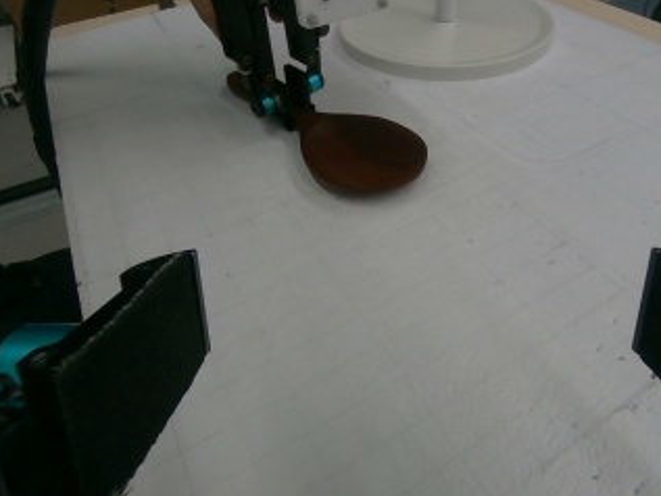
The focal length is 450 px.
measured distance the point at [288, 274] to the spoon @ [361, 155] = 3.8 inches.
farther from camera (the spoon @ [361, 155] vs the point at [424, 278]) = The spoon @ [361, 155].
the point at [278, 240] depth value = 10.5 inches.
viewer distance to the point at [38, 190] = 54.2 inches.
